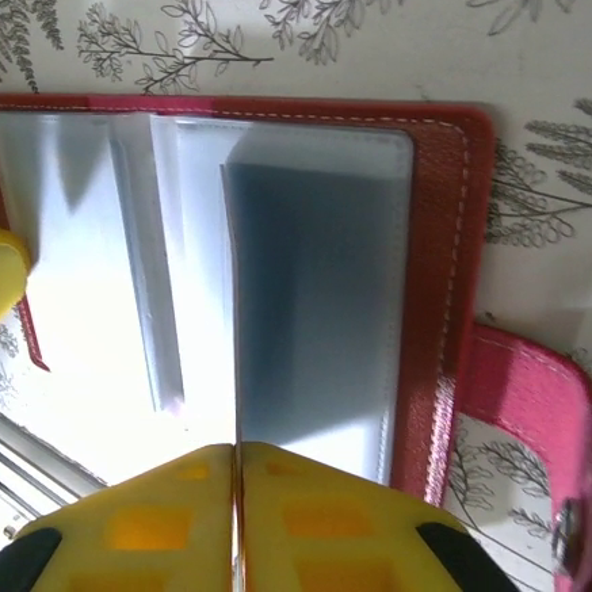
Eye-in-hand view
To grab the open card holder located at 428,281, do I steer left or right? Easy: right.
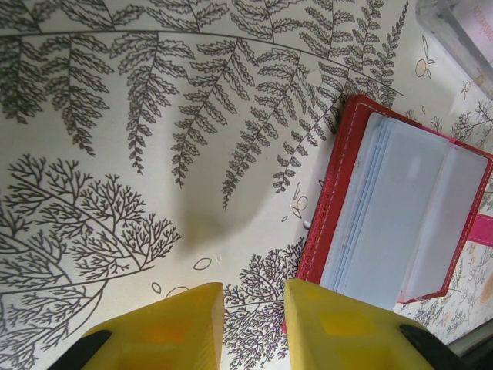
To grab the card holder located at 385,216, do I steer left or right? Easy: right.
